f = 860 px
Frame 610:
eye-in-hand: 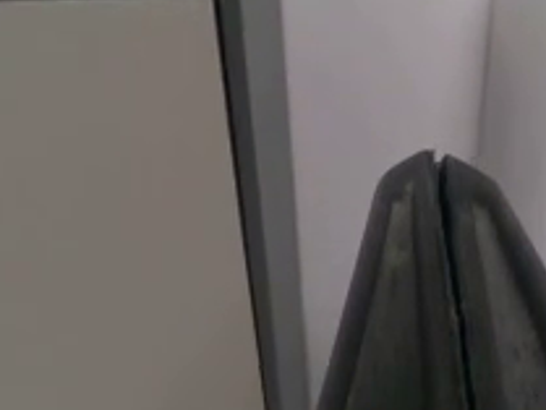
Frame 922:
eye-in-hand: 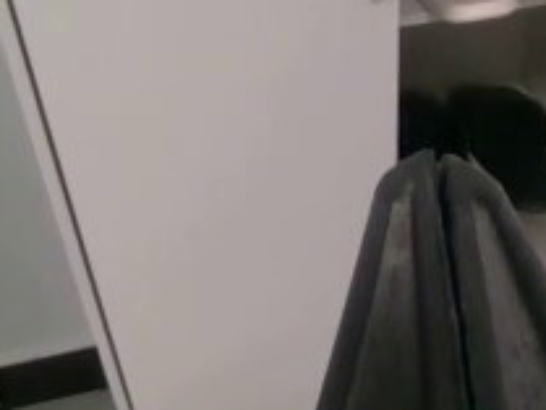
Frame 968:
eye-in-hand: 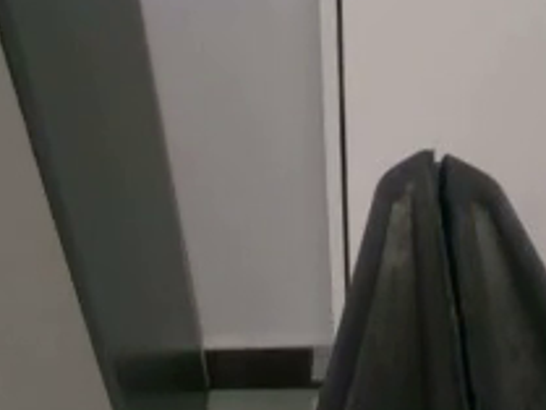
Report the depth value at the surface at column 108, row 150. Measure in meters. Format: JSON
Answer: {"estimate_m": 0.658}
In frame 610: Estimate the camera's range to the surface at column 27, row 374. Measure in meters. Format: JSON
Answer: {"estimate_m": 0.537}
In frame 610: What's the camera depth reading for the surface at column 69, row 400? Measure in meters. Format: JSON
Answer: {"estimate_m": 0.550}
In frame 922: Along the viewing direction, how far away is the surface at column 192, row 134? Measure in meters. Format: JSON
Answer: {"estimate_m": 0.585}
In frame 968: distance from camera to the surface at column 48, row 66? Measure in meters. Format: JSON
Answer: {"estimate_m": 0.529}
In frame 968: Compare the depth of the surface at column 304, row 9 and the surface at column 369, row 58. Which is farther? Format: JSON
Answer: {"estimate": "surface at column 304, row 9"}
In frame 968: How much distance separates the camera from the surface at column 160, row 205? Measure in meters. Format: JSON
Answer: {"estimate_m": 0.831}
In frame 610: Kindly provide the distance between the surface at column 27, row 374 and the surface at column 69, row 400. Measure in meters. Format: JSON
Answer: {"estimate_m": 0.032}
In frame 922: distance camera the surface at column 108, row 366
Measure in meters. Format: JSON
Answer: {"estimate_m": 0.693}
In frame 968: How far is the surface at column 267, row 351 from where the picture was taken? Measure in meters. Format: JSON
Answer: {"estimate_m": 1.043}
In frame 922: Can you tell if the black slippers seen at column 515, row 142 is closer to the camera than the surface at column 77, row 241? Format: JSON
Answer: {"estimate": false}
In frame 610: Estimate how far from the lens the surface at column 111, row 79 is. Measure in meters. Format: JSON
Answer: {"estimate_m": 0.400}
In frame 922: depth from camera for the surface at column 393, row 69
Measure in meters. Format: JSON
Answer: {"estimate_m": 0.590}
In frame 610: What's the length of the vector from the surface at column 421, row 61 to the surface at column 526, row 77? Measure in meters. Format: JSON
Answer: {"estimate_m": 0.165}
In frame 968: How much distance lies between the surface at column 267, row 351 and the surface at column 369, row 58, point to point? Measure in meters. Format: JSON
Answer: {"estimate_m": 0.623}
